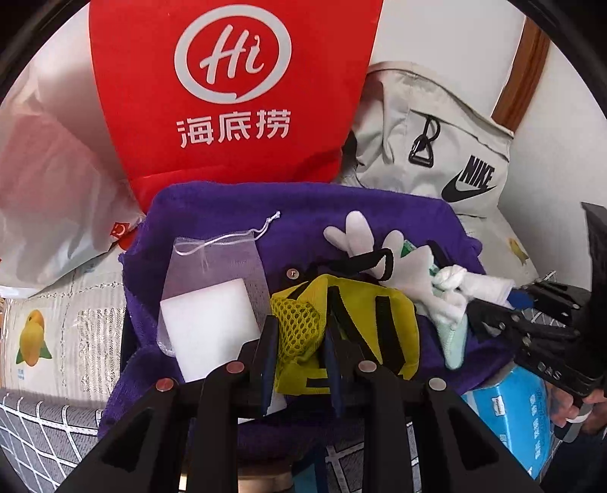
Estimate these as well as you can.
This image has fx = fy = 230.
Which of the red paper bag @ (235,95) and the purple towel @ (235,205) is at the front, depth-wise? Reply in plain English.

Checking the red paper bag @ (235,95) against the purple towel @ (235,205), the one with less depth is the red paper bag.

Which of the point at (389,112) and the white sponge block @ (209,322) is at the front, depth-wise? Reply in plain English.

Checking the point at (389,112) against the white sponge block @ (209,322), the one with less depth is the white sponge block @ (209,322).

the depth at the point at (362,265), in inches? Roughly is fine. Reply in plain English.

Measured from the camera, the point at (362,265) is 6 inches away.

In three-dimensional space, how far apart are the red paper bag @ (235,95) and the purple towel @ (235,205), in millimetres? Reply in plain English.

The segment joining the red paper bag @ (235,95) and the purple towel @ (235,205) has a length of 101 millimetres.

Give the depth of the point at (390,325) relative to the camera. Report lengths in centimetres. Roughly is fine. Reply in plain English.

The point at (390,325) sits 14 centimetres from the camera.

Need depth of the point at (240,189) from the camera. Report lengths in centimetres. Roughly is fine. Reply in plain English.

The point at (240,189) lies at roughly 20 centimetres from the camera.

